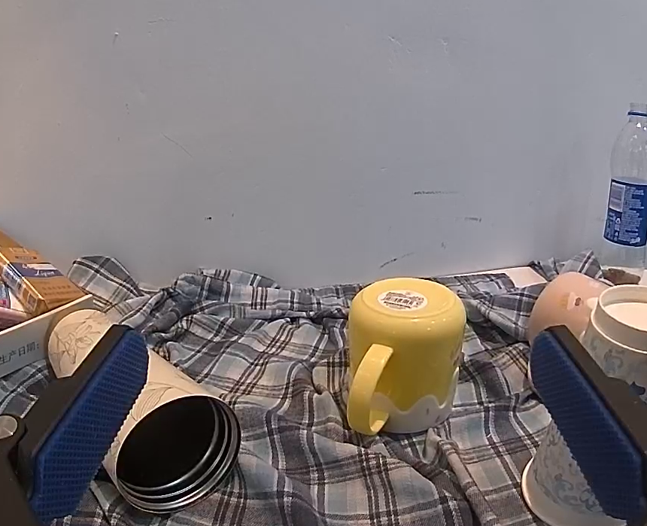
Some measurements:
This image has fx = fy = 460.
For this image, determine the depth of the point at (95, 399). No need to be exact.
3 inches
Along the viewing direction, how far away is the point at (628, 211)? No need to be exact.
18 inches
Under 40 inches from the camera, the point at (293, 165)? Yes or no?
yes
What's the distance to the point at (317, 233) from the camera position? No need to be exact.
21 inches
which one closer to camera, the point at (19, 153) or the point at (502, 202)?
the point at (19, 153)
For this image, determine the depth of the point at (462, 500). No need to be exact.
10 inches
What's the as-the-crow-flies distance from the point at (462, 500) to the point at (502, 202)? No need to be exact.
17 inches
